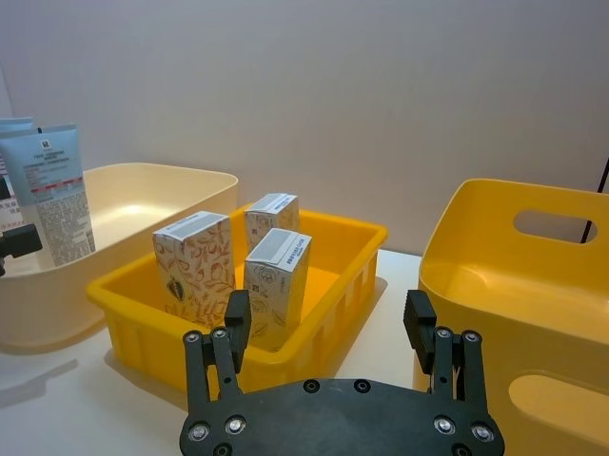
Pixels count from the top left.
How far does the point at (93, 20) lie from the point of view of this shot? Approximately 57.9 centimetres
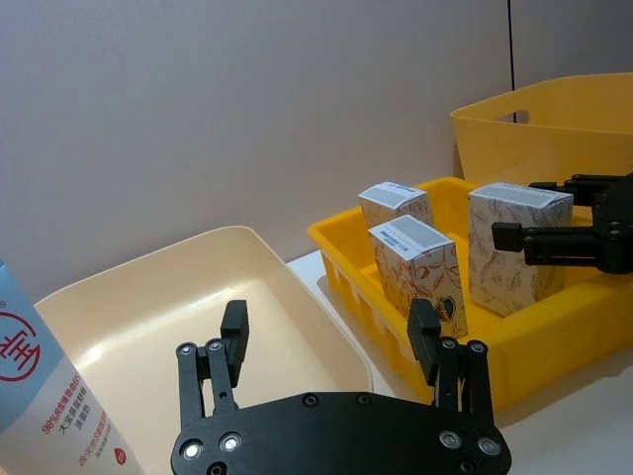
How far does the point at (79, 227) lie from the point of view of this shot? Approximately 41.5 centimetres
